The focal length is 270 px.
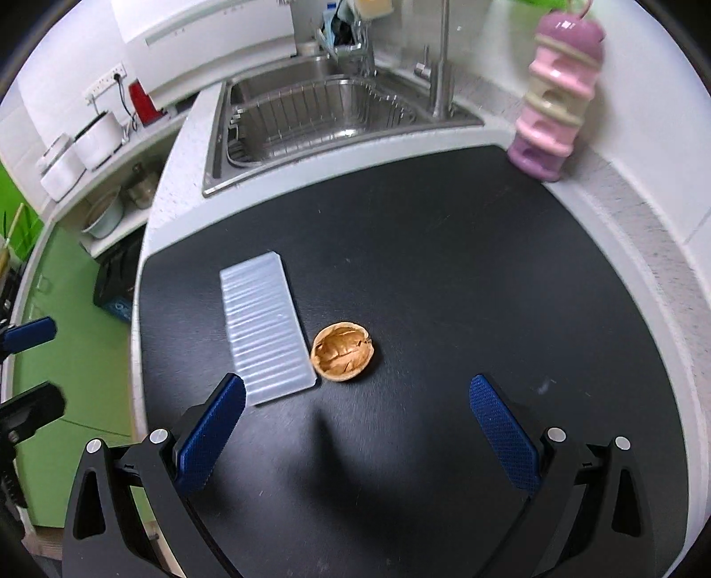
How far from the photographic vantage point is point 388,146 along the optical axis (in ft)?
0.928

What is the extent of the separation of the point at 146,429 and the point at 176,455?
16.0cm

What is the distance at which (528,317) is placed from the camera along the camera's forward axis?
0.573 feet

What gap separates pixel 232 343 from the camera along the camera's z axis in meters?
0.174

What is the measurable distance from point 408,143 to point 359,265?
190mm

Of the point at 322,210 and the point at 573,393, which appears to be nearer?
the point at 573,393

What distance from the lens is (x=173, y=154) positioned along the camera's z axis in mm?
358

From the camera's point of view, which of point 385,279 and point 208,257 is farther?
point 208,257

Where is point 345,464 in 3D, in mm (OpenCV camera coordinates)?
(-8, 96, 141)

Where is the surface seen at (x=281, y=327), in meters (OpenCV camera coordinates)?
(-0.051, 0.017, 0.177)

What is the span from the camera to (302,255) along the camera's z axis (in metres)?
0.213

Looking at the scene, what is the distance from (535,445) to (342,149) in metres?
0.324

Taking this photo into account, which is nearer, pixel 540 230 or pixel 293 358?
pixel 293 358

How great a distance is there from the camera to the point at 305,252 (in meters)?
0.214

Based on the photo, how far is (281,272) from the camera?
0.644ft

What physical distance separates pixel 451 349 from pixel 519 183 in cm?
21.4

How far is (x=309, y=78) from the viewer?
683mm
